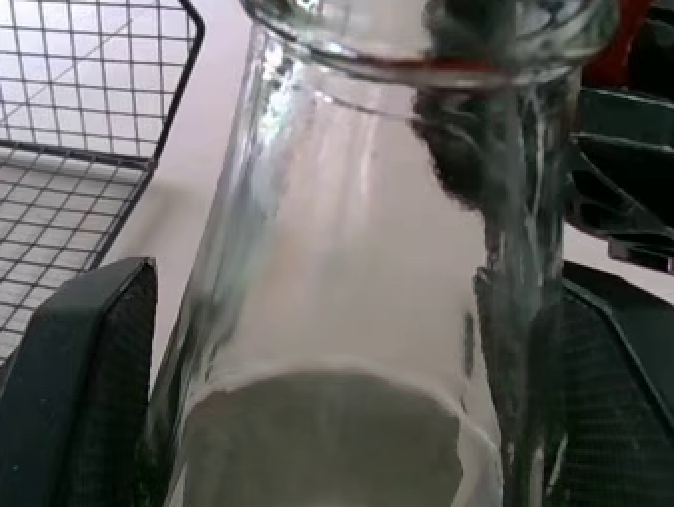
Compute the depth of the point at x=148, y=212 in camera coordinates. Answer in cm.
32.1 cm
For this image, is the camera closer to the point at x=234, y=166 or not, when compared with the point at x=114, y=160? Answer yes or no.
yes
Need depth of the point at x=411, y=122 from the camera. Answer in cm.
7.1 cm
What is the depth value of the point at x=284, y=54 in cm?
7.2 cm
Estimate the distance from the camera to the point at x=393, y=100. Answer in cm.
7.0 cm
